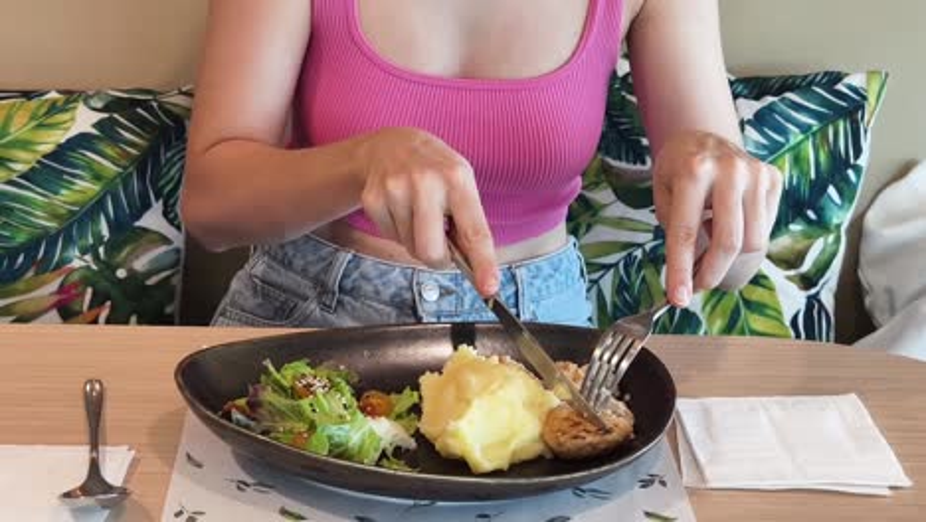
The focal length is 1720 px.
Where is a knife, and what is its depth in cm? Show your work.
Position in the image: (529, 347)
Opposite edges: (448, 236), (604, 430)
Apparent size = √((604 − 448)² + (430 − 236)²) = 249 px
Actual size ≈ 16.7 cm
Distance = focal length × actual size / apparent size = 1720 × 16.7 / 249 = 115.4 cm
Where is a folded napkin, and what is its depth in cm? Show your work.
Position in the image: (784, 445)
Opposite edges: (679, 435), (893, 453)
Apparent size = √((893 − 679)² + (453 − 435)²) = 215 px
Actual size ≈ 14.3 cm
Distance = focal length × actual size / apparent size = 1720 × 14.3 / 215 = 114.4 cm
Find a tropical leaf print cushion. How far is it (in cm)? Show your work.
Position in the image: (800, 232)
Opposite edges: (590, 279), (867, 141)
Apparent size = √((867 − 590)² + (279 − 141)²) = 309 px
Actual size ≈ 32.0 cm
Distance = focal length × actual size / apparent size = 1720 × 32.0 / 309 = 178.1 cm
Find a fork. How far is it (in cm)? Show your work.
Position in the image: (628, 339)
Opposite edges: (586, 400), (713, 212)
Apparent size = √((713 − 586)² + (400 − 212)²) = 227 px
Actual size ≈ 15.3 cm
Distance = focal length × actual size / apparent size = 1720 × 15.3 / 227 = 115.9 cm
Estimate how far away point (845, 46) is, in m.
1.85
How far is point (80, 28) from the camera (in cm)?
181.0
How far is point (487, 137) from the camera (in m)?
1.40
